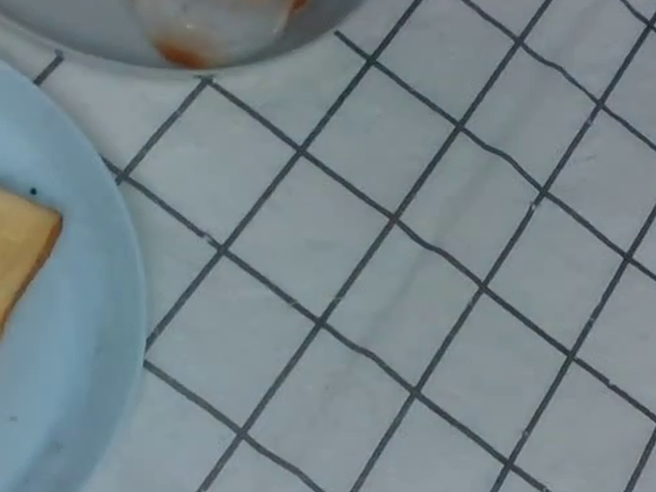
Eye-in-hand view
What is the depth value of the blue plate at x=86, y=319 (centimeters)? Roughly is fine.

37

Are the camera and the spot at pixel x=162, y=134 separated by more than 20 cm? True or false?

true

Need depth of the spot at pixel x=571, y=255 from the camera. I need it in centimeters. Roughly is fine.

43

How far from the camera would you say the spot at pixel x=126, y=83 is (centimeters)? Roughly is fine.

41

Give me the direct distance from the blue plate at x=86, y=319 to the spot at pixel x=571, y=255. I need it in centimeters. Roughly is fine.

18

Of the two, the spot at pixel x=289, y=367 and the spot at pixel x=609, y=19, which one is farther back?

spot at pixel x=609, y=19

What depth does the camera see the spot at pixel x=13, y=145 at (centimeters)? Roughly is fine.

38

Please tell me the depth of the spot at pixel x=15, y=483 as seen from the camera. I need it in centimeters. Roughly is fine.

34

